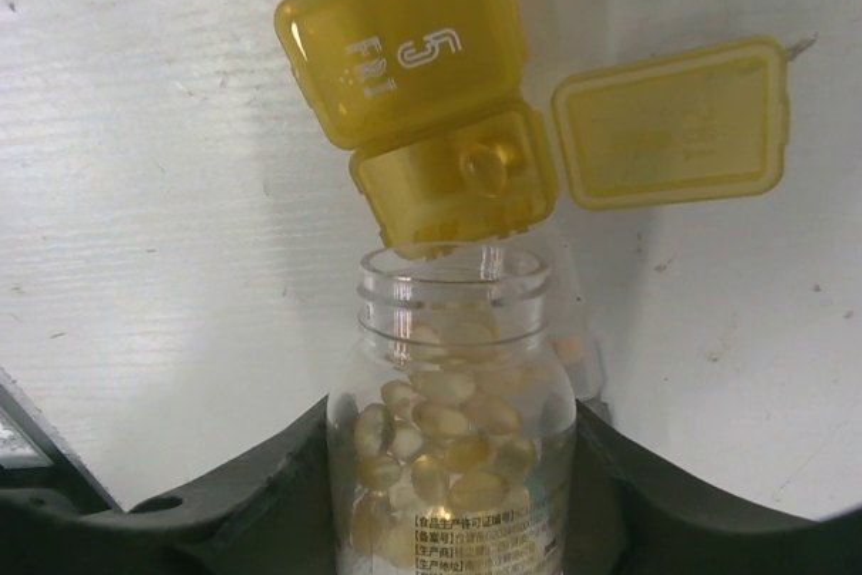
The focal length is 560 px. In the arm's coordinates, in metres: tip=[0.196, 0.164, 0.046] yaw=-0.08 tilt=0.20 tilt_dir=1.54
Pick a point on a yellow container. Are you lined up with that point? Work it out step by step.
Yellow container: at (408, 70)
Going straight down, the gripper lands at: (452, 396)
Gap right in the picture ≈ -0.007 m
Gap up in the picture ≈ 0.081 m
Picture right, in the arm's axes = (cos(yaw), sin(yaw)) = (cos(-0.08), sin(-0.08)) = (0.997, -0.080)
Picture up, in the arm's axes = (-sin(yaw), cos(yaw)) = (0.080, 0.997)
Move = gap right × picture right + gap up × picture up = -0.007 × (0.997, -0.080) + 0.081 × (0.080, 0.997) = (0.000, 0.081) m
Goal = tip + move = (0.196, 0.164) + (0.000, 0.081) = (0.196, 0.245) m
Distance to move = √(0.000² + 0.081²) = 0.081 m
Lined up (within 0.02 m)? 0.081 ≥ 0.02, so no
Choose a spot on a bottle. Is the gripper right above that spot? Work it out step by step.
Bottle: at (453, 404)
Going straight down, the gripper lands at: (452, 396)
Gap right in the picture ≈ 0.001 m
Gap up in the picture ≈ 0.036 m
Picture right, in the arm's axes = (cos(yaw), sin(yaw)) = (cos(-0.08), sin(-0.08)) = (0.997, -0.080)
Picture up, in the arm's axes = (-sin(yaw), cos(yaw)) = (0.080, 0.997)
Move = gap right × picture right + gap up × picture up = 0.001 × (0.997, -0.080) + 0.036 × (0.080, 0.997) = (0.004, 0.036) m
Goal = tip + move = (0.196, 0.164) + (0.004, 0.036) = (0.200, 0.200) m
Distance to move = √(0.004² + 0.036²) = 0.036 m
Lined up (within 0.02 m)? 0.036 ≥ 0.02, so no
